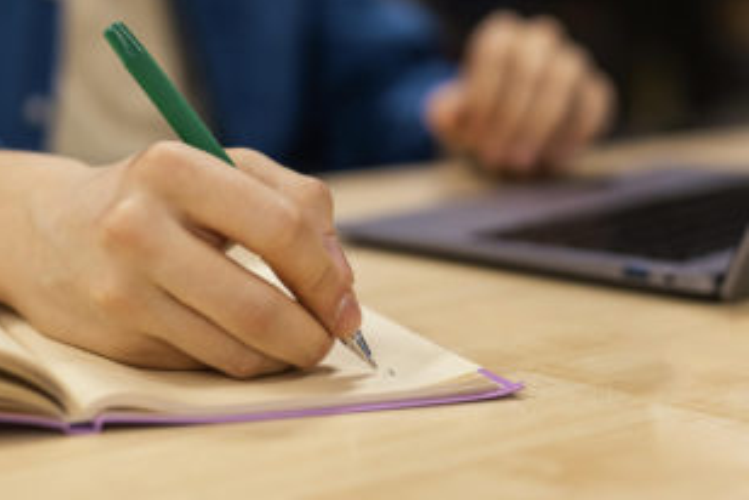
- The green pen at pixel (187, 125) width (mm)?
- 8mm
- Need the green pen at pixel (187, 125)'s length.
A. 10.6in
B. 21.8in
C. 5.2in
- C
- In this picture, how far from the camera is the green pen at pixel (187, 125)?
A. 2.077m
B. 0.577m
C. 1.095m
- B
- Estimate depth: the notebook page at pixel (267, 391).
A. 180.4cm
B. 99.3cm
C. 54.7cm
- C
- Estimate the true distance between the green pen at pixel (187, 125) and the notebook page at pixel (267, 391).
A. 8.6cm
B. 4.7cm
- A
